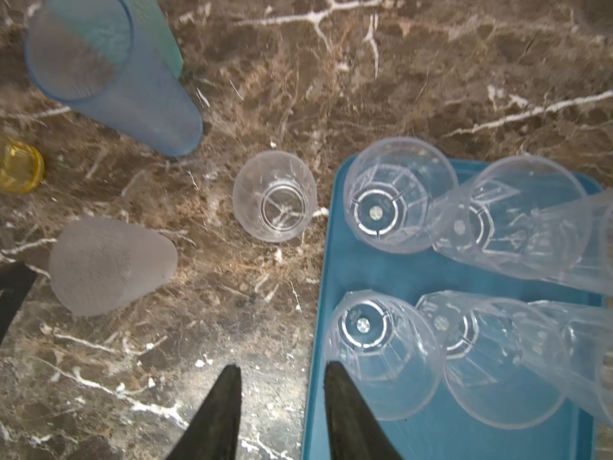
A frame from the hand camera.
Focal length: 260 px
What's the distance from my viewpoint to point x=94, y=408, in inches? 11.4 in
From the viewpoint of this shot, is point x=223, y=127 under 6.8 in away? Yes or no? no
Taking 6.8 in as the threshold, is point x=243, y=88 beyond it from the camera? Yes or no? yes
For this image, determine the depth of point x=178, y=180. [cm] 30.5 cm
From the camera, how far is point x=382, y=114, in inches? 12.1 in
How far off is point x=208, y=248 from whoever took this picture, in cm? 30.0 cm
